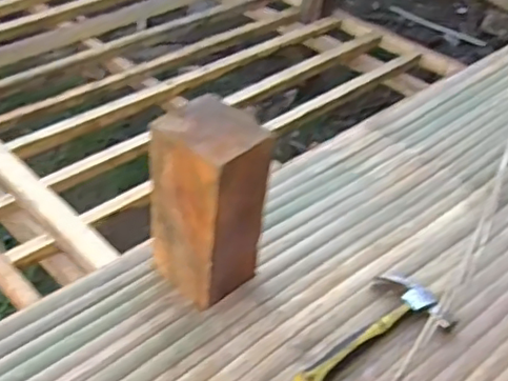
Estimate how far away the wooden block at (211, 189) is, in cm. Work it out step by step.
Edge pixels: (206, 94), (206, 309)
True span ≈ 27.9 cm
Span in pixels = 309 - 94 = 215 px
Focal length ≈ 630 px
Distance from the camera = focal length · true span / span in pixels = 630 · 27.9 / 215 = 81.8 cm
